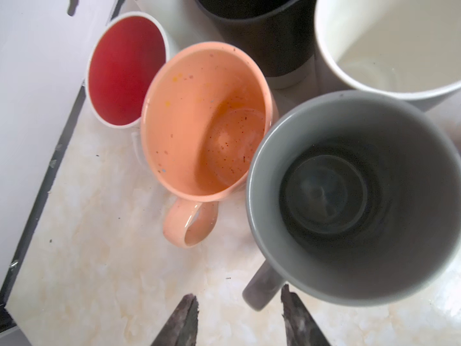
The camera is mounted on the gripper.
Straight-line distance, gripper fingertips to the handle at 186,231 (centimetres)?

My estimate: 6.5 cm.

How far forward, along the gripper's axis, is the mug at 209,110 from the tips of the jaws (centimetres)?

I'd say 12.8 cm.

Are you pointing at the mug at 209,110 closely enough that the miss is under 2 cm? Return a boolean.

False

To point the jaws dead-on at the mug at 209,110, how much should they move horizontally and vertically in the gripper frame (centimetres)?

Move 2.1 cm left and 5.8 cm up.

